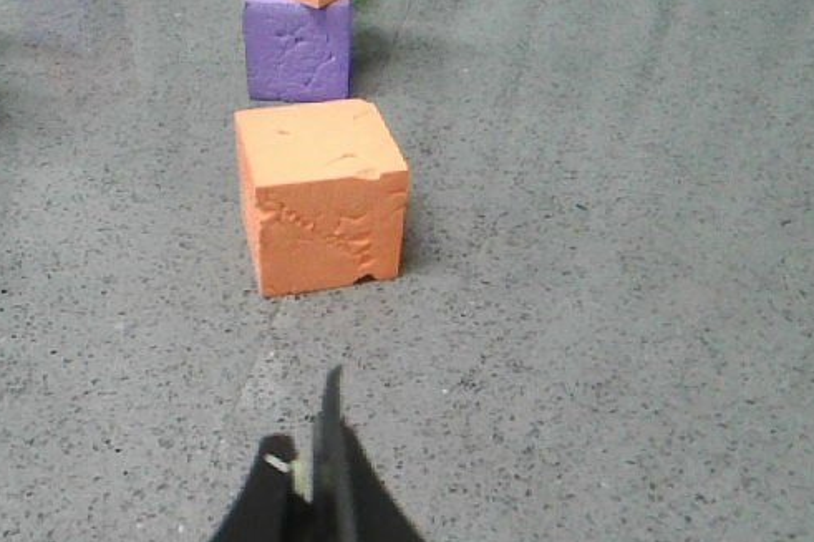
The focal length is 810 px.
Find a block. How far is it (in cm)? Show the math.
Position in the image: (324, 173)
Edges: (316, 104), (335, 285)
Apparent size = √((335 − 316)² + (285 − 104)²) = 182 px
True size ≈ 8.0 cm
Depth = focal length × true size / apparent size = 810 × 8.0 / 182 = 35.6 cm
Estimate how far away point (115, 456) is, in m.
0.30
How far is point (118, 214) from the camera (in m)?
0.40
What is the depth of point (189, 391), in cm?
31.8
